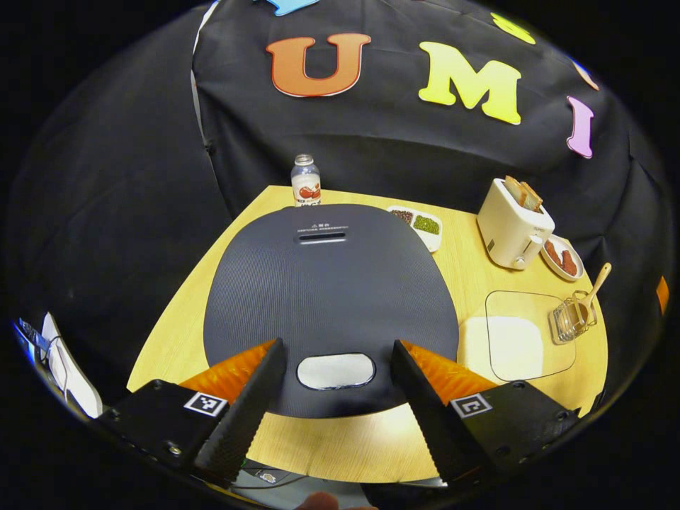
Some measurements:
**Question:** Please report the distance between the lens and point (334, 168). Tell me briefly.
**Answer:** Seen from the camera, point (334, 168) lies at a depth of 66.5 cm.

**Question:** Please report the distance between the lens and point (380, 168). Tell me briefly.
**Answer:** Seen from the camera, point (380, 168) lies at a depth of 63.7 cm.

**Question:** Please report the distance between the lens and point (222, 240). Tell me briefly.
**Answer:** Seen from the camera, point (222, 240) lies at a depth of 48.6 cm.

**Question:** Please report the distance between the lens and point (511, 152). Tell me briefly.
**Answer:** Seen from the camera, point (511, 152) lies at a depth of 48.9 cm.

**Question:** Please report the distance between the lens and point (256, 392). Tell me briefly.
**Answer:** Seen from the camera, point (256, 392) lies at a depth of 8.7 cm.

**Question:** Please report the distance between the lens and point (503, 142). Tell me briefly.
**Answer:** Seen from the camera, point (503, 142) lies at a depth of 47.4 cm.

